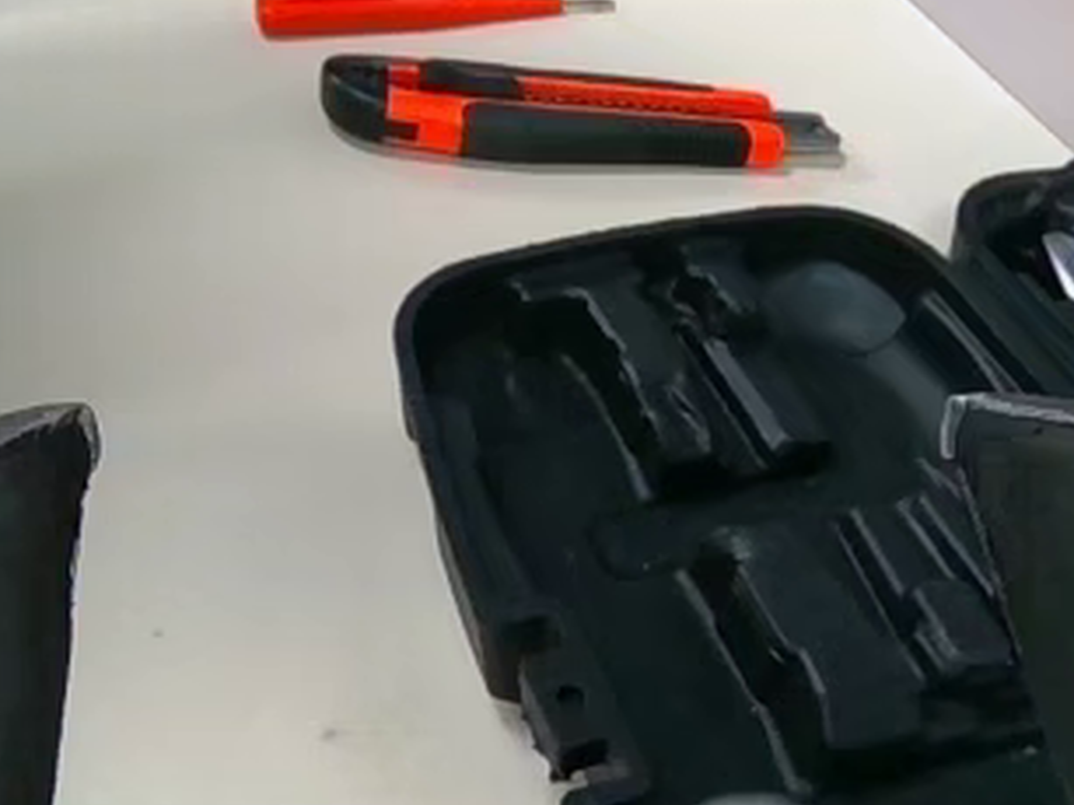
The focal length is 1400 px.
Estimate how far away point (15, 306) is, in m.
0.34
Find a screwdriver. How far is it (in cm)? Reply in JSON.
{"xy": [404, 8], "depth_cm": 44.7}
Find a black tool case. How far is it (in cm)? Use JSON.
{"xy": [722, 561], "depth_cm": 27.0}
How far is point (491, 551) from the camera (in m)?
0.26
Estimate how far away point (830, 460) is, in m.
0.30
